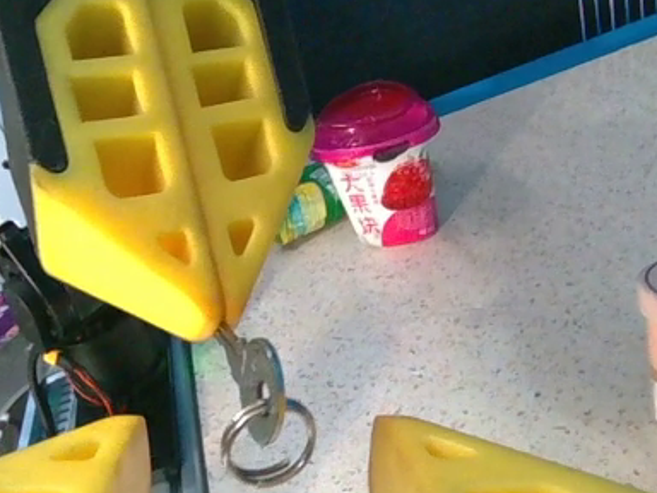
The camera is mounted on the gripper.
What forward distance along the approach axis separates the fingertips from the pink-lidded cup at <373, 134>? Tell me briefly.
Estimated 0.385 metres.
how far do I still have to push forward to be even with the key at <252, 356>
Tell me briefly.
About 0.023 metres, forward only.
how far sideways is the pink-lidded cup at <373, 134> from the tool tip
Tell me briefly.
Looks like 0.086 metres right.
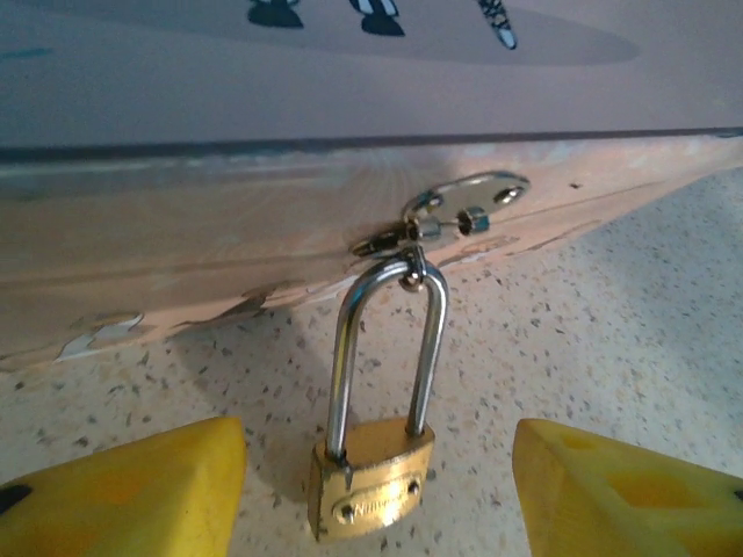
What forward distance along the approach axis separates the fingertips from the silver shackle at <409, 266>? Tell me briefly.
Estimated 0.008 metres.
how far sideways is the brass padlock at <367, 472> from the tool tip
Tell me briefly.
Looks like 0.002 metres left.
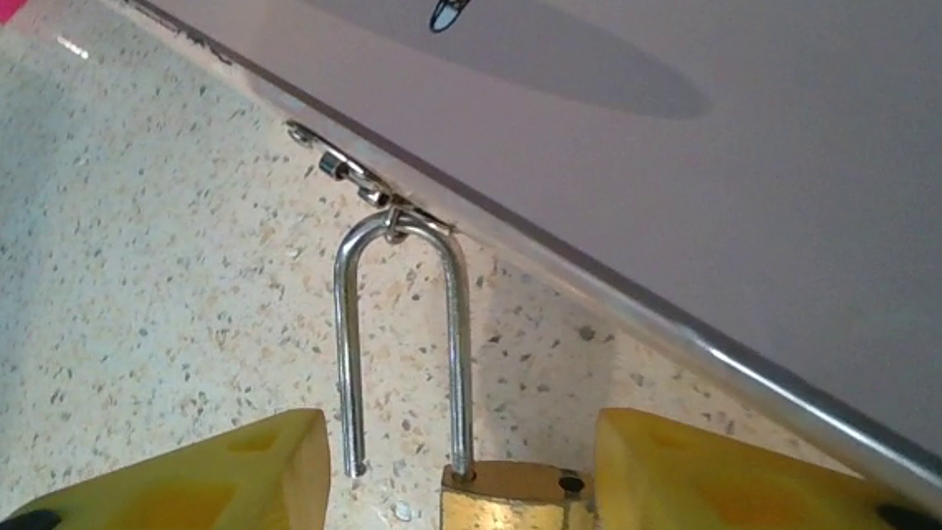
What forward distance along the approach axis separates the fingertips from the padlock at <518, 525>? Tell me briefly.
Estimated 0.010 metres.
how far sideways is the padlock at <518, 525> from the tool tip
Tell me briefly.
Looks like 0.011 metres right.
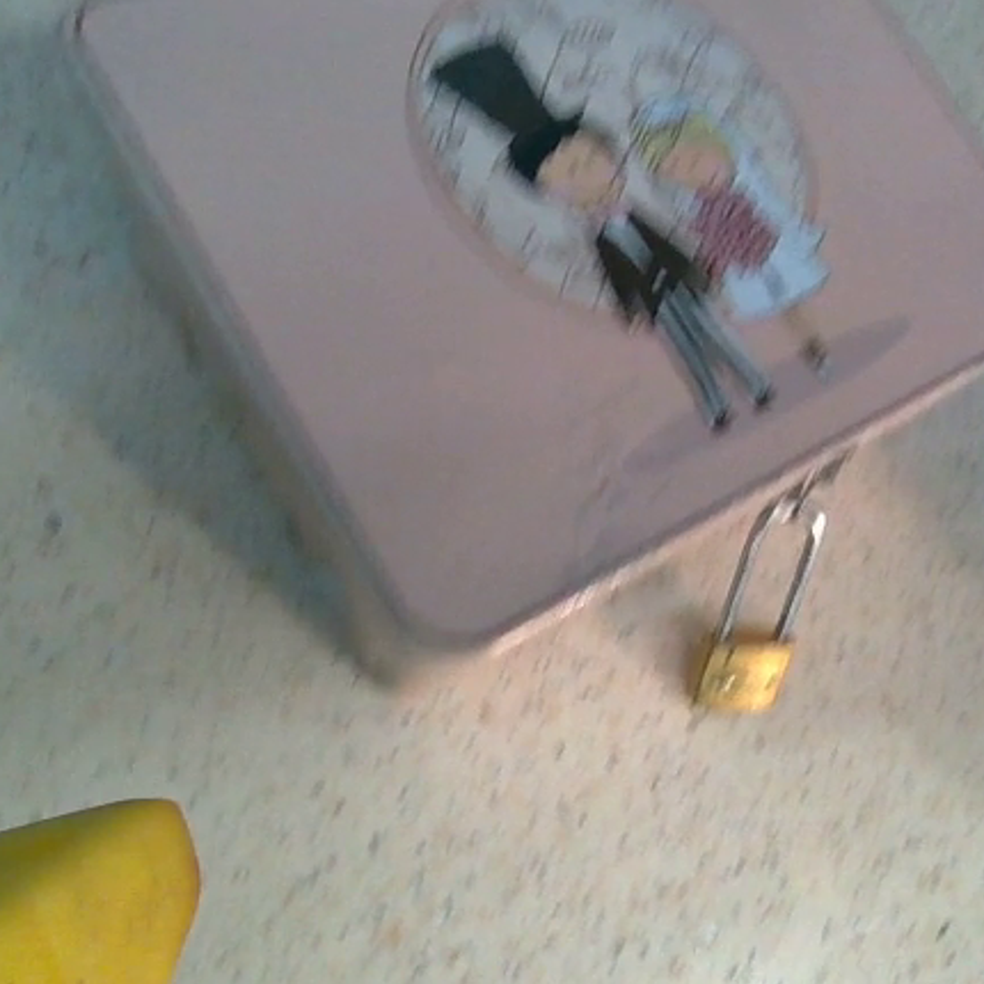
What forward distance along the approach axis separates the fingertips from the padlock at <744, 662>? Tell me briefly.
Estimated 0.160 metres.
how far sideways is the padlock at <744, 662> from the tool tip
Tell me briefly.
Looks like 0.034 metres right.
